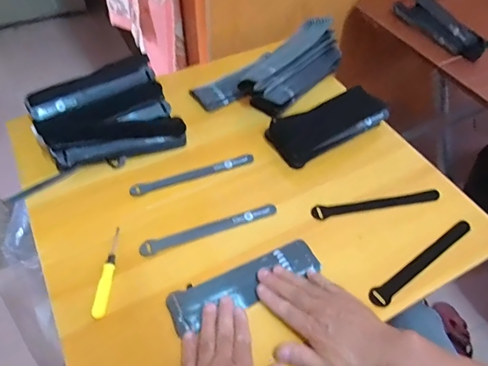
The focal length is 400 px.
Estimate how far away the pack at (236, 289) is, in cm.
51.7
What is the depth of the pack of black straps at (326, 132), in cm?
68.5
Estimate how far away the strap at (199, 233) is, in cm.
57.3
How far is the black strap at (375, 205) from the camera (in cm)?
60.9
